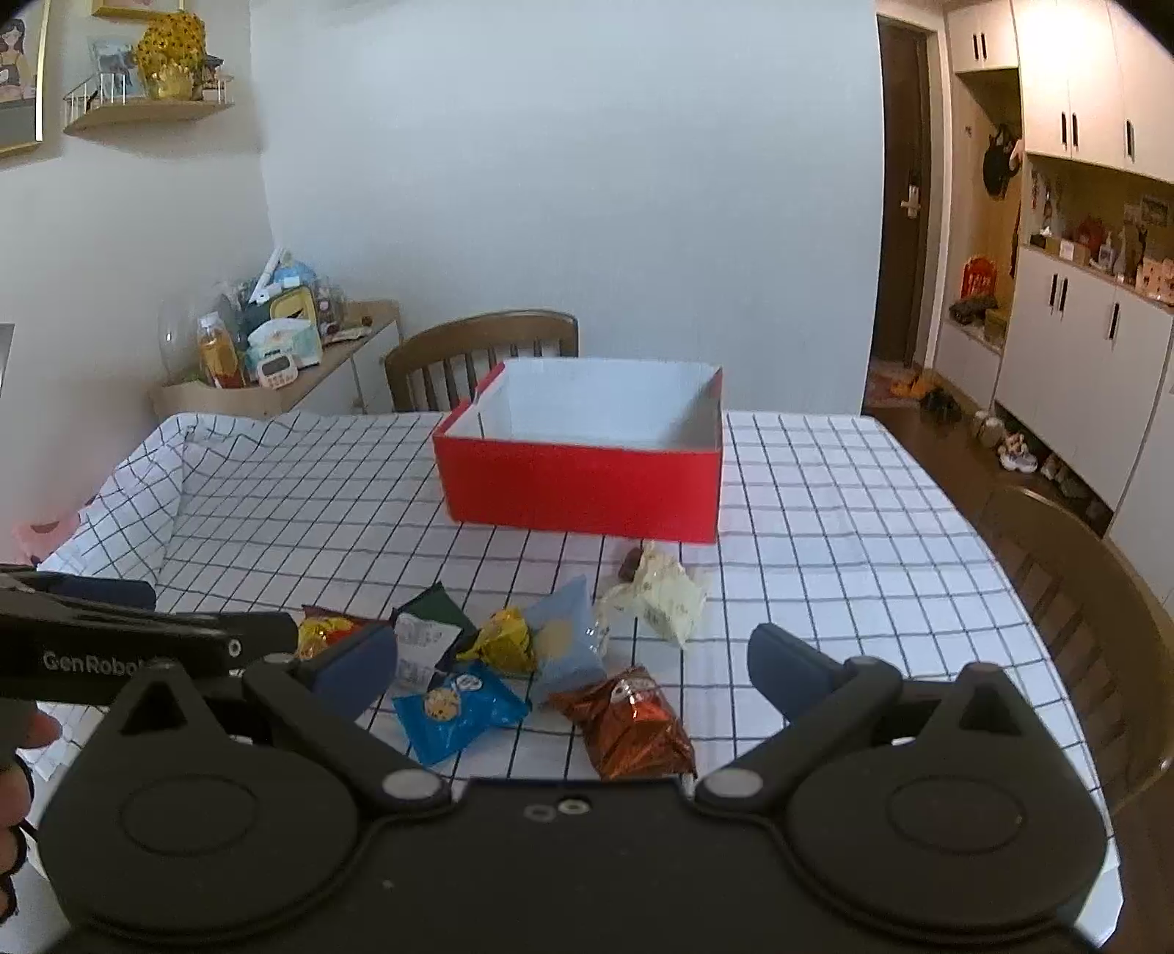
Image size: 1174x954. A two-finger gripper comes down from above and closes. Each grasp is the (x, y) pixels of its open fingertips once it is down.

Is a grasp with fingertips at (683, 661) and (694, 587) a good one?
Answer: No

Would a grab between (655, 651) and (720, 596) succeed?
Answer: Yes

